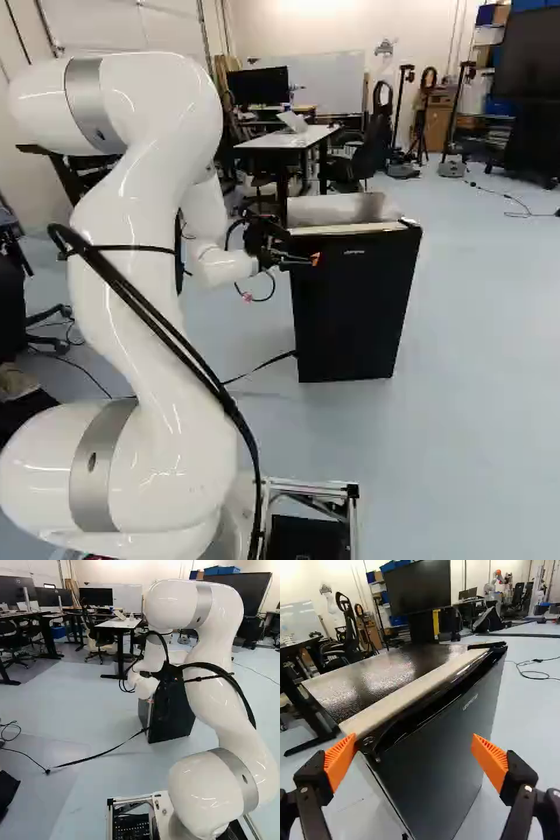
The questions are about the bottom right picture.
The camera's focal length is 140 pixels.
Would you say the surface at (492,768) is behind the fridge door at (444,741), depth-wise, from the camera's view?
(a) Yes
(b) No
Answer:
(b)
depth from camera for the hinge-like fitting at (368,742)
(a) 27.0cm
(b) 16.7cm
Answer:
(b)
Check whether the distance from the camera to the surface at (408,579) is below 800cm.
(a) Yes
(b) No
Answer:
(a)
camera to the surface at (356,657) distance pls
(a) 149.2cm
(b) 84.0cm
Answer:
(a)
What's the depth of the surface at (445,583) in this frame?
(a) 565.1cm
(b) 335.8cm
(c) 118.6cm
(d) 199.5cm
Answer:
(b)
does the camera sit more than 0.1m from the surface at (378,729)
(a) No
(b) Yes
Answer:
(b)
